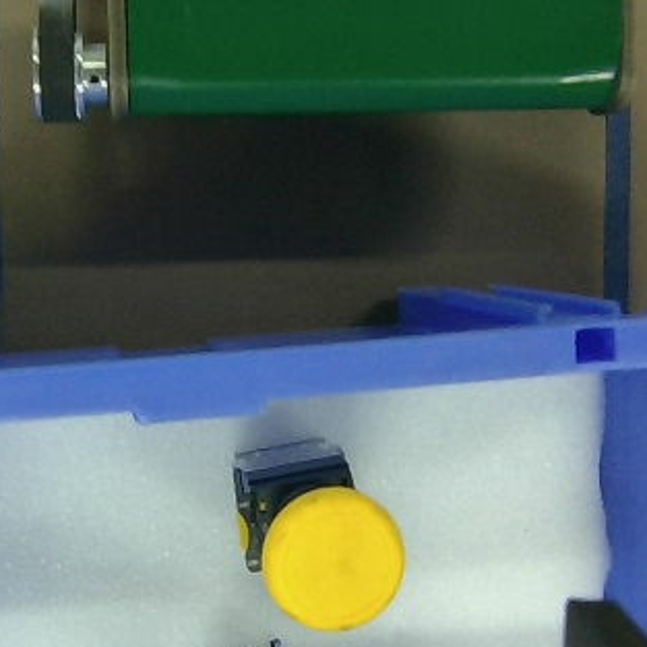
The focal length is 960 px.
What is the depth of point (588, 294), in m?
0.369
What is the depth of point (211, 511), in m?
0.332
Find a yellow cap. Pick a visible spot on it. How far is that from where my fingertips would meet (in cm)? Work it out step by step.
Where the fingertips would meet: at (265, 627), depth: about 16.0 cm
Yellow cap: at (335, 559), depth: about 26.0 cm
Forward = object depth - fingertip depth = 26.0 - 16.0 = 10.0 cm
Right of the fingertips: about 2.7 cm
Down from the fingertips: about 1.8 cm
Distance = sqrt(forward^2 + right^2 + down^2) = sqrt(10.0^2 + 2.7^2 + 1.8^2) = 10.5 cm
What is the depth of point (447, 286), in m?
0.363
